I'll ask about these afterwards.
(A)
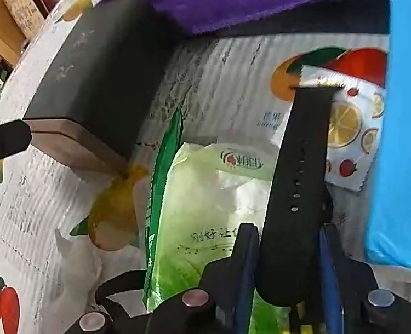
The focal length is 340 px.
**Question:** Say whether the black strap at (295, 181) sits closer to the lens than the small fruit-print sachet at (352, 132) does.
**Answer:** yes

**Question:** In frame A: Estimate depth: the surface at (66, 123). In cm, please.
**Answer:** 19.6 cm

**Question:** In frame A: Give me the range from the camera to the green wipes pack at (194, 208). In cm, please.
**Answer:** 12.7 cm

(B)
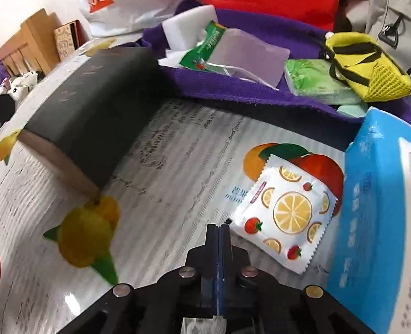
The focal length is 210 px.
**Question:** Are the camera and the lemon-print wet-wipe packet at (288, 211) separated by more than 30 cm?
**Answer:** no

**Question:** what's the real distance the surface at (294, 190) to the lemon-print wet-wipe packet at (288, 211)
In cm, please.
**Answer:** 1.6 cm

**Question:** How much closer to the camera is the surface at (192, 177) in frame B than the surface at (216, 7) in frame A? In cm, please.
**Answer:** 6.7 cm

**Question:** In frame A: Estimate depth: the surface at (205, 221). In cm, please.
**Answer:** 12.5 cm

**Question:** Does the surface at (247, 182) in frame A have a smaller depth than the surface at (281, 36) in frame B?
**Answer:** yes

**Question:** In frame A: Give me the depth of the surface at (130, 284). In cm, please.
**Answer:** 16.5 cm

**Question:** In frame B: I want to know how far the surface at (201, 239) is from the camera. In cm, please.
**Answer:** 12.9 cm

